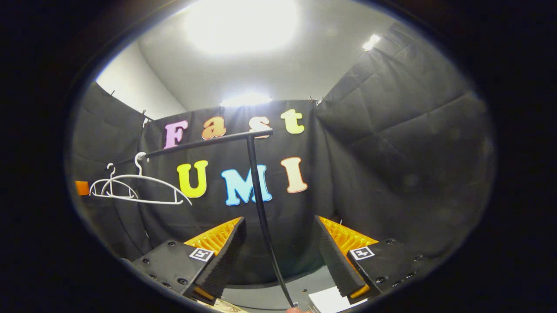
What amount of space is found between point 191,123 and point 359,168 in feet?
4.631

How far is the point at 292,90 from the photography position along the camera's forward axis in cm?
245.1

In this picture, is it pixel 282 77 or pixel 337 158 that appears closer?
pixel 337 158

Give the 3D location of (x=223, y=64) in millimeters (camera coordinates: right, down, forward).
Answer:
(-902, -1737, 1563)

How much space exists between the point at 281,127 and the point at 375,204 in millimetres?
956

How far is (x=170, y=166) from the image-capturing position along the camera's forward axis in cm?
91.2

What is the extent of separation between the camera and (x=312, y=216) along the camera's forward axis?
93.7 cm

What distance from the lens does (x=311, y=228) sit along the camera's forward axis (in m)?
0.909

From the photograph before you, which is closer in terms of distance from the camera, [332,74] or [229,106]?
[229,106]

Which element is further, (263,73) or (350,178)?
(263,73)

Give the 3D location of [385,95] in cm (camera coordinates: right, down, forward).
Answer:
(47.6, -32.7, 42.1)

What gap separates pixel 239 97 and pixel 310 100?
1.874m

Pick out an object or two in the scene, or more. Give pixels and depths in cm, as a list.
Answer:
- rail (200, 142): 31.4 cm

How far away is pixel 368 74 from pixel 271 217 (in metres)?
1.201

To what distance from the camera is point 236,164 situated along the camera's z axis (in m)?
1.003

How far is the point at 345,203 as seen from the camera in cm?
79.4

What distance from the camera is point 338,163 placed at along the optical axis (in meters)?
0.913

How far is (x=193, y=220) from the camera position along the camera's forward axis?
0.798 meters
